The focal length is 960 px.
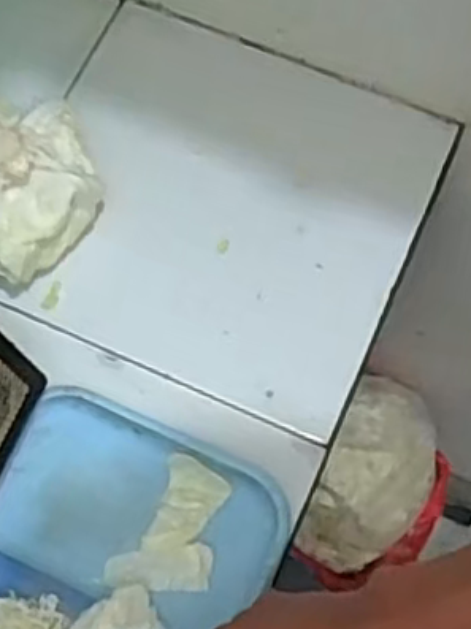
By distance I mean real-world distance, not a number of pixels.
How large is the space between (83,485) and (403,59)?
42.0cm

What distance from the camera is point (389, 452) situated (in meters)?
1.094

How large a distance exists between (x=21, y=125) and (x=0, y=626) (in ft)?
1.149

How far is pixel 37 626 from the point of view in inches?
22.69

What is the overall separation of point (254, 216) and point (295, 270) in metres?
0.053

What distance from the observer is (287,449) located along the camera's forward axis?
2.249 ft

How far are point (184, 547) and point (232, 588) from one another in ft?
0.134

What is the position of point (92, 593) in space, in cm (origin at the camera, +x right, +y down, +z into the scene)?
(-9.3, 18.2, 61.1)

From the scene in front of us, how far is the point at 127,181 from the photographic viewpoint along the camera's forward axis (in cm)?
77.1

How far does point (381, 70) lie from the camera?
803mm

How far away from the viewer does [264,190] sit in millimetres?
769

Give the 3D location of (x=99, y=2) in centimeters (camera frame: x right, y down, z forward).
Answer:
(-11.9, -27.0, 83.8)

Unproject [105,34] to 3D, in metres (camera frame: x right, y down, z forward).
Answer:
(-0.115, -0.246, 0.850)

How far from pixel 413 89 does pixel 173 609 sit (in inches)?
18.04

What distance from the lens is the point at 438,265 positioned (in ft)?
3.234

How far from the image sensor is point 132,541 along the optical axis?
636 millimetres

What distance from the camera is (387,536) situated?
44.03 inches
